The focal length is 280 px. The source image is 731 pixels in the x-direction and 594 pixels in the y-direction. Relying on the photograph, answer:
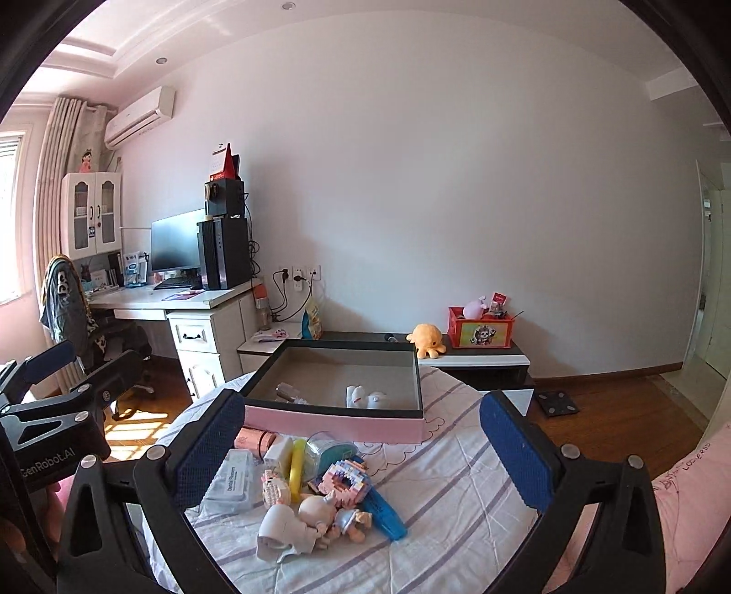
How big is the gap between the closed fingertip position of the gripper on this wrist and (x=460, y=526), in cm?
24.0

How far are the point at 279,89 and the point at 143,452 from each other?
2.282 metres

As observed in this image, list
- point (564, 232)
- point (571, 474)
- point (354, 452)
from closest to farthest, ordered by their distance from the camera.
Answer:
point (571, 474), point (354, 452), point (564, 232)

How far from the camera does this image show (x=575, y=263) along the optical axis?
4.485 feet

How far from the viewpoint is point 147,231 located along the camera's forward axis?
1.681 m

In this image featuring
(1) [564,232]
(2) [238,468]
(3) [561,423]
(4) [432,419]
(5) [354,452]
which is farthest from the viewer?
(1) [564,232]

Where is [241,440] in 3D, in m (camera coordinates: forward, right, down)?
(0.326, -0.158, 0.170)

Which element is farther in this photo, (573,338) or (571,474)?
(573,338)

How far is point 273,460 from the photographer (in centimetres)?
29.7

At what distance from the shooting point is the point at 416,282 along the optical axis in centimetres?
154.0

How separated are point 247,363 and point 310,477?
1.194m

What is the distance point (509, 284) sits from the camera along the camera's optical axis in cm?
147.2

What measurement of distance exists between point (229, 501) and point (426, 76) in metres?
1.949

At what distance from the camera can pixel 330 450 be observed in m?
0.307

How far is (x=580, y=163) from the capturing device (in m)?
1.183

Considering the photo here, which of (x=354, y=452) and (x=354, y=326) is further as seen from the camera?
(x=354, y=326)

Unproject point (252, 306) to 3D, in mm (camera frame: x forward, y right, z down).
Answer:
(1523, -608, -35)

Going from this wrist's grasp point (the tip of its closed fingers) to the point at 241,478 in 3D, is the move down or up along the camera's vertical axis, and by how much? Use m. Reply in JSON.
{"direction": "down", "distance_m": 0.155}

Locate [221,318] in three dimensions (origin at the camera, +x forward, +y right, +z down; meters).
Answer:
(1.232, -0.659, 0.025)

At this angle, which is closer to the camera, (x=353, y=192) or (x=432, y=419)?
(x=432, y=419)

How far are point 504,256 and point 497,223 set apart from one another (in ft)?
0.635

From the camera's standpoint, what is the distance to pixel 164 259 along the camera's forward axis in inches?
60.17

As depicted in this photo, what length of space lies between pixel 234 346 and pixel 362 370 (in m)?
1.004

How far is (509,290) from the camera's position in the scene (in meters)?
1.480

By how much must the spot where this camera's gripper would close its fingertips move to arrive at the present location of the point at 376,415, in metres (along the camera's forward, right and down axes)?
(0.234, 0.021, 0.102)

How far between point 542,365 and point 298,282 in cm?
166.1

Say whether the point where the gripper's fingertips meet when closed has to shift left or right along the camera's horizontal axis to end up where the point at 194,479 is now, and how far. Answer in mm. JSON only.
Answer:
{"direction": "left", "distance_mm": 52}
